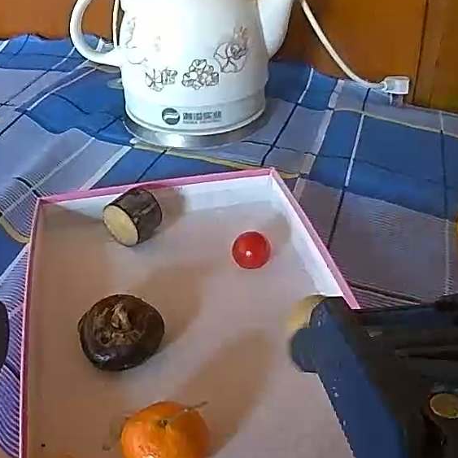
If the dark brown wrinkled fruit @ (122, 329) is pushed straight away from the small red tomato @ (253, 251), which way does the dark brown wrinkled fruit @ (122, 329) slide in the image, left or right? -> left
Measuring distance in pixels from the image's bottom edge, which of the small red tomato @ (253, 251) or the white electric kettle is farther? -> the white electric kettle
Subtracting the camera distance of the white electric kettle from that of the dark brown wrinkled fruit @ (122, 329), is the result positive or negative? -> negative
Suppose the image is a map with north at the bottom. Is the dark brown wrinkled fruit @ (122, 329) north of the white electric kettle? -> yes
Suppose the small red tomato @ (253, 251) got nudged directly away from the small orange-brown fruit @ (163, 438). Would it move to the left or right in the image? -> right
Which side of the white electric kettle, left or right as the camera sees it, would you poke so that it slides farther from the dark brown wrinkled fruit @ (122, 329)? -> left
